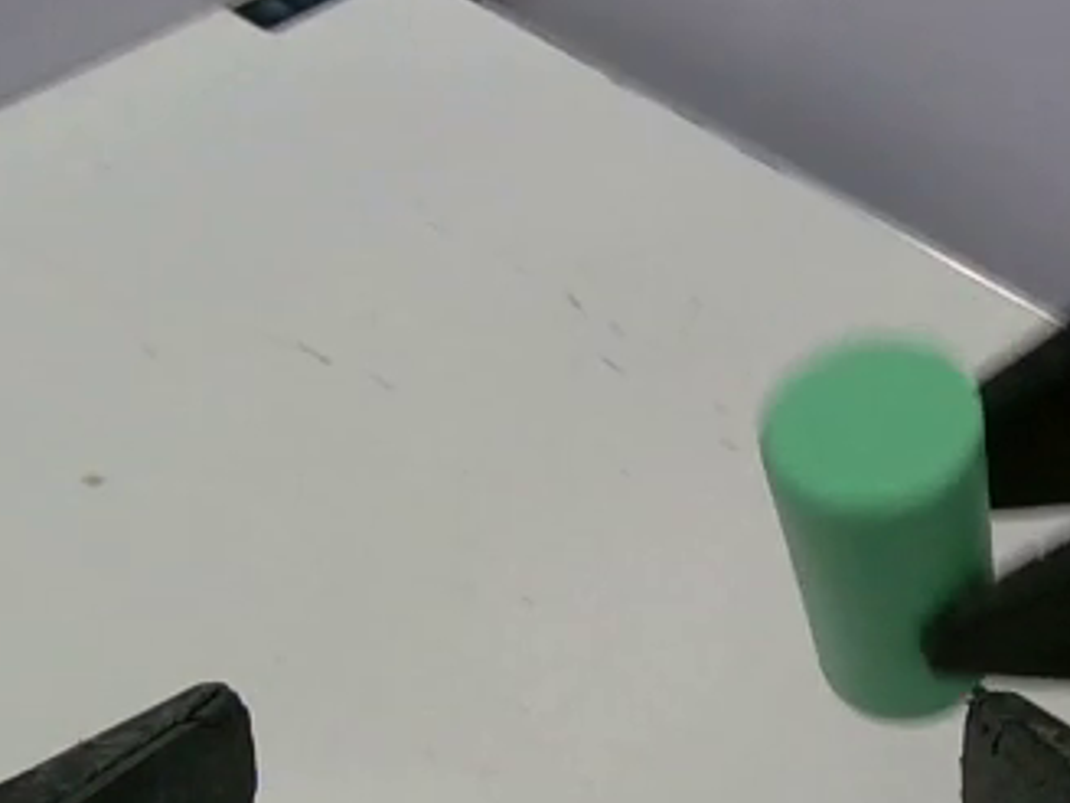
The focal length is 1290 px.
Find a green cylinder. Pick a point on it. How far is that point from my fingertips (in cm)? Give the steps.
Where the fingertips would meet: pixel (601, 718), depth ≈ 14.9 cm
Green cylinder: pixel (872, 439), depth ≈ 16.2 cm
Ahead = object depth - fingertip depth = 16.2 - 14.9 = 1.3 cm
Right of the fingertips ≈ 3.4 cm
Down from the fingertips ≈ -3.4 cm
Straight-line distance = √(ahead² + right² + down²) = √(1.3² + 3.4² + (-3.4)²) = 5.0 cm
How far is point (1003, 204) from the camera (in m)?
0.704
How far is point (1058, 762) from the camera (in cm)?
11.6
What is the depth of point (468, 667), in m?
0.485
